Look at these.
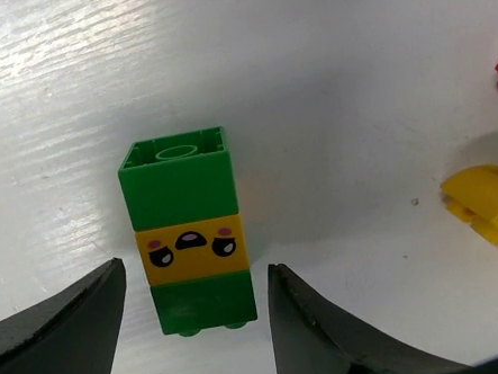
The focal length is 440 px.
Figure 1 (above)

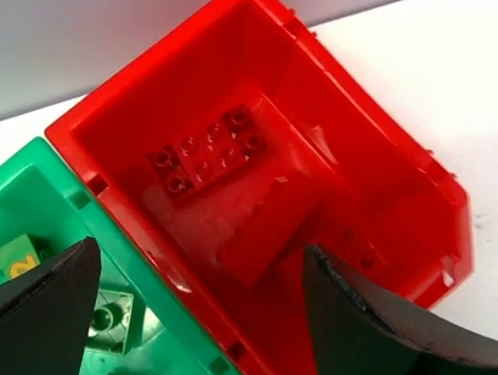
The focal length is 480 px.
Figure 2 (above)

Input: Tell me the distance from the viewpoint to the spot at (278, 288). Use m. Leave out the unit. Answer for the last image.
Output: 0.249
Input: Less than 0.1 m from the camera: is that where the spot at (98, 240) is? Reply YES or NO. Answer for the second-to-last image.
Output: NO.
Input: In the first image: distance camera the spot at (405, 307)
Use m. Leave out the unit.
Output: 0.183
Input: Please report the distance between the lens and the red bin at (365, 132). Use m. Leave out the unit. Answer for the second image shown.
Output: 0.217
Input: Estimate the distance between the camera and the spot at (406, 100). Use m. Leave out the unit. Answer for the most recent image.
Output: 0.294
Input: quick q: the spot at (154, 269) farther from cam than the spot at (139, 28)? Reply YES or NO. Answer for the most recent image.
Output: NO.
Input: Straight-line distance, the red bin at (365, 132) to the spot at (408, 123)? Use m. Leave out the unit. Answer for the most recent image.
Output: 0.088
